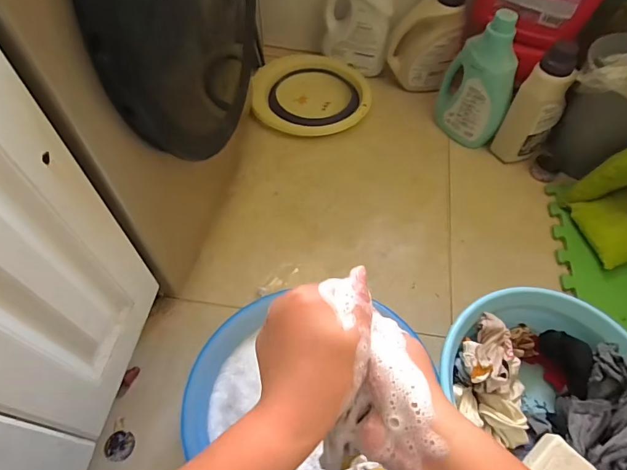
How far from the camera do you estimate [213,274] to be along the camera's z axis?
32.60 inches

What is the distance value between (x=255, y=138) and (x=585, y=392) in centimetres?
86.7

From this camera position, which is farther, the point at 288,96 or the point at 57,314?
the point at 288,96

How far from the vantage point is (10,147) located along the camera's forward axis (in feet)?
1.223

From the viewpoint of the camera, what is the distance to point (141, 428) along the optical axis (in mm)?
665

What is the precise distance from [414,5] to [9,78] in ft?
3.205

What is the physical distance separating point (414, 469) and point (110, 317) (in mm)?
473

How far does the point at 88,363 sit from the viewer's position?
52.7cm

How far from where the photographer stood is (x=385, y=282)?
0.808 metres

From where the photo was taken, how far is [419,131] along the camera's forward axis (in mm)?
1072

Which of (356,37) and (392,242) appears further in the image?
(356,37)

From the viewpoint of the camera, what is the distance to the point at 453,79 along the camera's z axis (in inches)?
40.24

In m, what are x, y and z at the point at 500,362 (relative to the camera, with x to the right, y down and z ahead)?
(0.299, 0.204, 0.628)

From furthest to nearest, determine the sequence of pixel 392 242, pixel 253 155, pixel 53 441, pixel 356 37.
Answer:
pixel 356 37
pixel 253 155
pixel 392 242
pixel 53 441

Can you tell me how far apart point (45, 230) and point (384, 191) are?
2.263ft

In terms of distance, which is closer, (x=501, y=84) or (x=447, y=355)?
(x=447, y=355)

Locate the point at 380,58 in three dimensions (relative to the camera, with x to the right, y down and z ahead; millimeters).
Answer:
(185, -476, 1145)

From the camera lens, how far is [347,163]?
3.308 ft

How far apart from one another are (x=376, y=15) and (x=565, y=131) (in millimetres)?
544

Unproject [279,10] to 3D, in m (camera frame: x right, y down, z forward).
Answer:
(-0.090, -0.616, 1.189)

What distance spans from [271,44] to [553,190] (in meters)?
0.865

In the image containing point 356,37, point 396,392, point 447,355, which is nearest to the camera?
point 396,392

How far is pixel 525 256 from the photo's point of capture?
0.883m
